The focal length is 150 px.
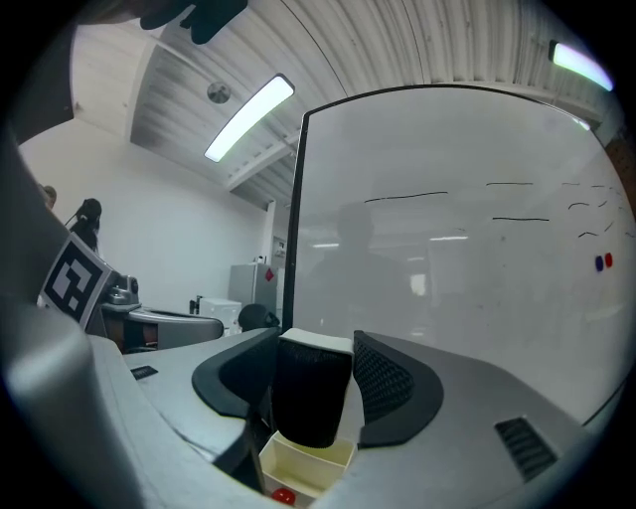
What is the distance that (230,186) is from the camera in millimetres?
2225

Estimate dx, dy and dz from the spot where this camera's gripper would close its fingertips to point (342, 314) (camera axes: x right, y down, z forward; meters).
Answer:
(0.040, 0.033, 0.092)

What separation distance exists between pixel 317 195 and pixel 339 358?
9.87 inches

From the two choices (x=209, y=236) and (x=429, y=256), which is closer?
(x=429, y=256)

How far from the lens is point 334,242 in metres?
0.229

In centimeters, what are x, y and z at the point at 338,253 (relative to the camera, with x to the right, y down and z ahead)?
(3.0, 0.0, 22.3)

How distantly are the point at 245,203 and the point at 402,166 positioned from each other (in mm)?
2990

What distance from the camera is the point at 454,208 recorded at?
16.5 cm

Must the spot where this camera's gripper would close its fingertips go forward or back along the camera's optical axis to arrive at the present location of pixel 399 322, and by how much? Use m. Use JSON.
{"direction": "forward", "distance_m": 0.060}

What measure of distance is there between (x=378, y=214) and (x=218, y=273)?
2.582 metres

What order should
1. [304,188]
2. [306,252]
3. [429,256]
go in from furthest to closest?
1. [304,188]
2. [306,252]
3. [429,256]

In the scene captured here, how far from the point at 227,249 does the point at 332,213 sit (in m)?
2.572

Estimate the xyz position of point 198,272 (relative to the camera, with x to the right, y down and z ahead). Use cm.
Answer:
(-177.4, 29.5, 186.6)

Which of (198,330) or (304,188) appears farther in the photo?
(304,188)

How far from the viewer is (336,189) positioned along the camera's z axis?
251mm

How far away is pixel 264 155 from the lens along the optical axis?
69.37 inches

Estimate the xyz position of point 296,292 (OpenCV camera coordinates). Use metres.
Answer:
(-0.035, 0.064, 0.235)

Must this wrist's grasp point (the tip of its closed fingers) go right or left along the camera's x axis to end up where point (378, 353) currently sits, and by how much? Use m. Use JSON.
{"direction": "right", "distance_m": 0.038}

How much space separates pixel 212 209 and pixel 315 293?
266.2cm

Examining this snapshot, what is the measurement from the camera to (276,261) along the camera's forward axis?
2.936 m

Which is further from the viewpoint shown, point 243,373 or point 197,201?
point 197,201

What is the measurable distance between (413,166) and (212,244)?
263.0cm

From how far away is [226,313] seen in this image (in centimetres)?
131.1

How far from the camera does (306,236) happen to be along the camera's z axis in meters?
0.252

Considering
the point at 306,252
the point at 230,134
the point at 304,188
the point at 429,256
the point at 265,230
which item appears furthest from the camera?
the point at 265,230

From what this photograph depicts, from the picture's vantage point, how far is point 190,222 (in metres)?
1.806

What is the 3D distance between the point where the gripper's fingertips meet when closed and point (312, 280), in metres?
0.123
